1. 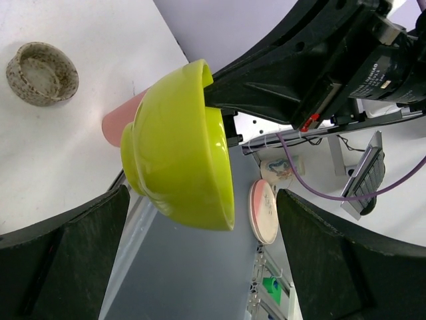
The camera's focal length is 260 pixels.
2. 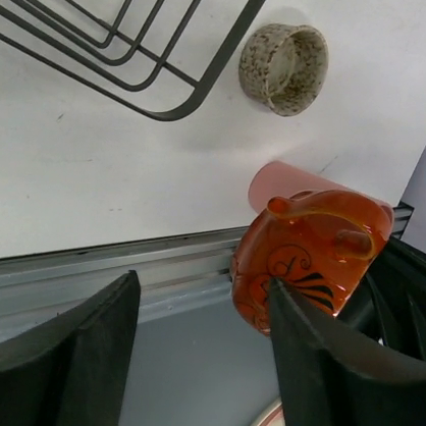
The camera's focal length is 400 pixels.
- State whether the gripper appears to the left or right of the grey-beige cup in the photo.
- left
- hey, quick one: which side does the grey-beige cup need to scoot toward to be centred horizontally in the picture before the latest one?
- right
